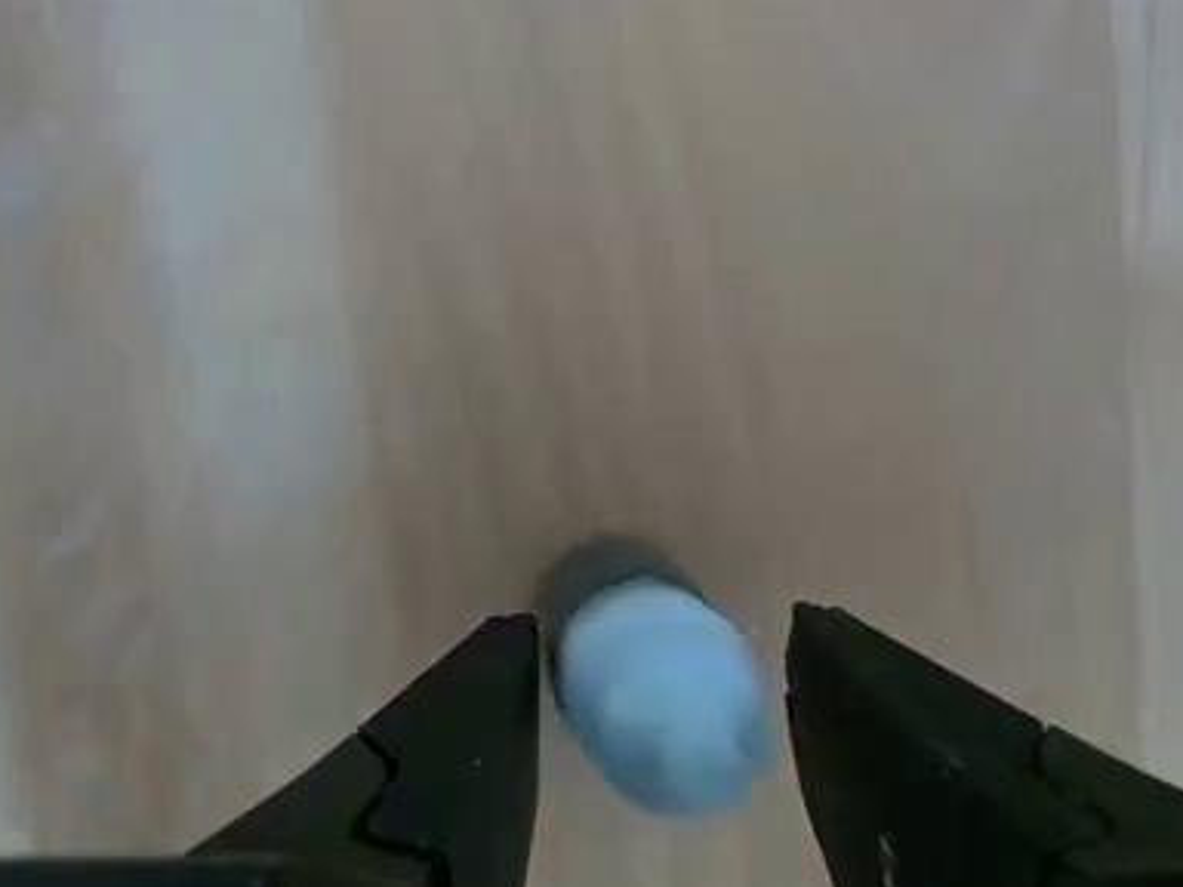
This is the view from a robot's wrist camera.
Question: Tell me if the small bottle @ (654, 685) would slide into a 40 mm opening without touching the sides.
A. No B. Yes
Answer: B

